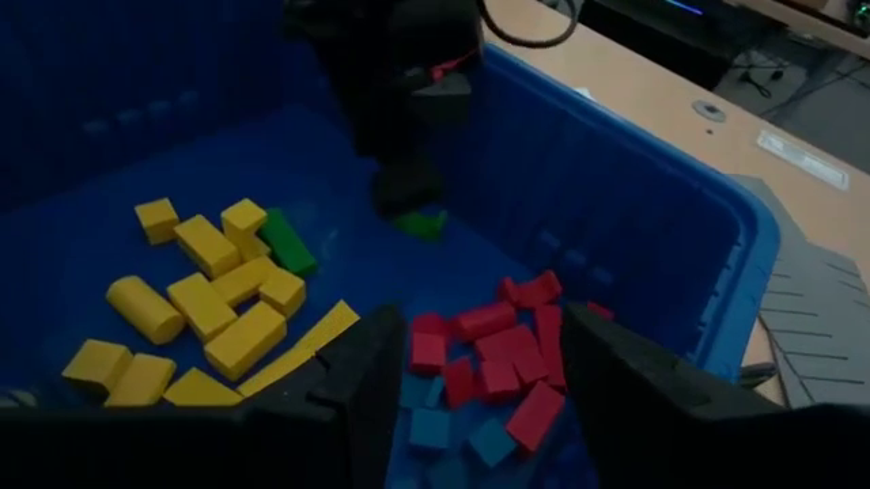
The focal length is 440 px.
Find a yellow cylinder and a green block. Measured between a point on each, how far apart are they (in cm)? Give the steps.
Yellow cylinder: pixel (146, 310), depth ≈ 35.8 cm
Green block: pixel (291, 253), depth ≈ 44.1 cm
Difference in the image plane ≈ 10.3 cm
Depth difference = 44.1 − 35.8 = 8.3 cm
Straight-line distance = √(difference in the image plane² + depth difference²) = √(10.3² + 8.3²) = 13.2 cm
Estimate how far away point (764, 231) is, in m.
0.314
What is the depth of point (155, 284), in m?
0.402
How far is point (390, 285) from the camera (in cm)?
45.9
